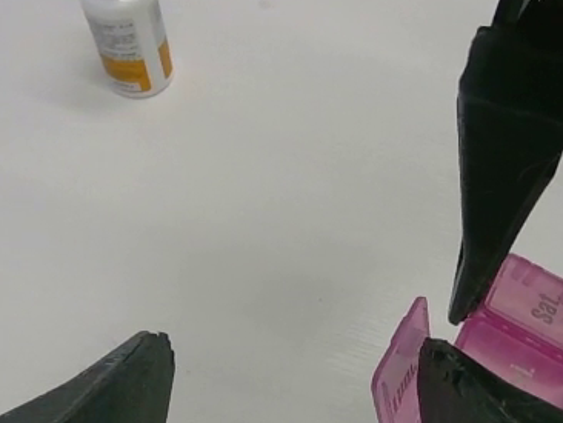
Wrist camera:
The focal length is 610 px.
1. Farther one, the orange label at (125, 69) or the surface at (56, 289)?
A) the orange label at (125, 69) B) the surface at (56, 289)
A
